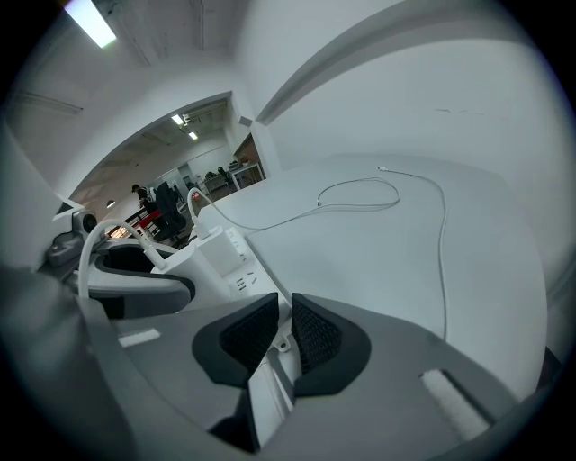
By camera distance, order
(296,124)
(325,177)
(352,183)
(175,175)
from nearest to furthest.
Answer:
(352,183) < (325,177) < (296,124) < (175,175)

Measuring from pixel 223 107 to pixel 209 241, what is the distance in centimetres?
550.3

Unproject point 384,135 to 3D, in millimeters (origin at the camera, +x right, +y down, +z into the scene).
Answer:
(602, -568, 649)

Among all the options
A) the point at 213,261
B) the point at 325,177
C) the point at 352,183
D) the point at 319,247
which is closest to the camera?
the point at 213,261

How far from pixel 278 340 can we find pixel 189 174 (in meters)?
6.493

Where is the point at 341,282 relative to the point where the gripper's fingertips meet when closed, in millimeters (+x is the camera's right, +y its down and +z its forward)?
(68, 13, 37)

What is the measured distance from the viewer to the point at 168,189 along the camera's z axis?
1.772m

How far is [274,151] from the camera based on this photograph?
2.239m

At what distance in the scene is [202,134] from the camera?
4.163 m

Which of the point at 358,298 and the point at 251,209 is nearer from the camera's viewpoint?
the point at 358,298

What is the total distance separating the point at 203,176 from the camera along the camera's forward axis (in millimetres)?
4862

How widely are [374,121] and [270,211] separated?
0.915m

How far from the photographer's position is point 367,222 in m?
0.212

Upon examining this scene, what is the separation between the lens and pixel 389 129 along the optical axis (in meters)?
0.601

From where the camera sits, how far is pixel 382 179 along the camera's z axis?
334 millimetres

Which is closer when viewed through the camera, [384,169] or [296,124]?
[384,169]

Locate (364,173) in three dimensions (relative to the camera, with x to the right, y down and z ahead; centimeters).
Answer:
(26.2, -18.3, 41.9)

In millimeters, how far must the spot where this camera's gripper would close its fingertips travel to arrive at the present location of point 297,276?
65

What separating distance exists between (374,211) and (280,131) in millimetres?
2070

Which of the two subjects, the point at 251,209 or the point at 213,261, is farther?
the point at 251,209

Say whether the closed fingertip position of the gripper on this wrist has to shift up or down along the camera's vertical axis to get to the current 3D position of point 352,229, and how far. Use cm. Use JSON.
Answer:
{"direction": "up", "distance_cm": 4.7}

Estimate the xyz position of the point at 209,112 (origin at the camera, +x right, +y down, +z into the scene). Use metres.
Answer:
(-2.668, -3.759, 3.317)

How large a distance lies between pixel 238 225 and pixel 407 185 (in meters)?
0.452

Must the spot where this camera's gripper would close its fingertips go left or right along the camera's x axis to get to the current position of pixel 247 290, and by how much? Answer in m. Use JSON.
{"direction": "left", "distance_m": 0.040}

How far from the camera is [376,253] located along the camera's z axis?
15.8 centimetres

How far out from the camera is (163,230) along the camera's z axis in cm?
169.2

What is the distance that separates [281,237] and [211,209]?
51.2 centimetres
